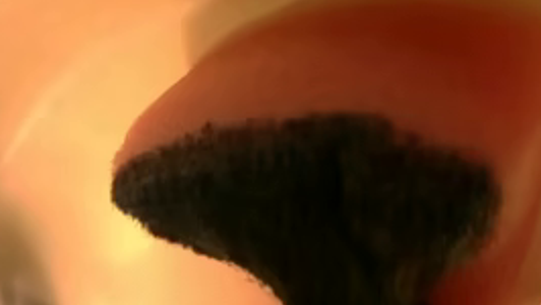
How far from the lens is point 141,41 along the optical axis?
106 millimetres

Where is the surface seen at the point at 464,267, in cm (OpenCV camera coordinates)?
(2.6, 1.5, 8.6)

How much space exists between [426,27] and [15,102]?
0.229 ft

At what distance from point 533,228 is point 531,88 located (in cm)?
2.2

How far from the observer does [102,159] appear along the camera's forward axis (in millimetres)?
118

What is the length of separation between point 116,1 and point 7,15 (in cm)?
1.9

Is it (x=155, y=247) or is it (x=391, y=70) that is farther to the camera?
(x=155, y=247)

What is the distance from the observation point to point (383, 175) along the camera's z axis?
0.079 metres

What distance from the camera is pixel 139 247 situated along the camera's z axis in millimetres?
123

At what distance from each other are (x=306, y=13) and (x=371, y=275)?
0.039 m

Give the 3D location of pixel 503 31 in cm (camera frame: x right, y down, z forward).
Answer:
(3.2, -1.6, 8.6)

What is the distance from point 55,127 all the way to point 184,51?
0.028 meters

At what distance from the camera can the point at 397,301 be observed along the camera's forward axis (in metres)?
0.081

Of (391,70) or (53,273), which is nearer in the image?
(391,70)

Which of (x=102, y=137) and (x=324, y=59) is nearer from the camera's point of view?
(x=324, y=59)

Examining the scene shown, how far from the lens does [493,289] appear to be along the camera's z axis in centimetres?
9.5

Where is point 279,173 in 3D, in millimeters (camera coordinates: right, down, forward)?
(1, 3, 83)

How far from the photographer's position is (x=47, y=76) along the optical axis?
0.113 m

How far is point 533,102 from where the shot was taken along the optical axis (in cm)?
8.6

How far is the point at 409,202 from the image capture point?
8.0 centimetres

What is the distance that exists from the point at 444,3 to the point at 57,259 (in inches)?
3.30
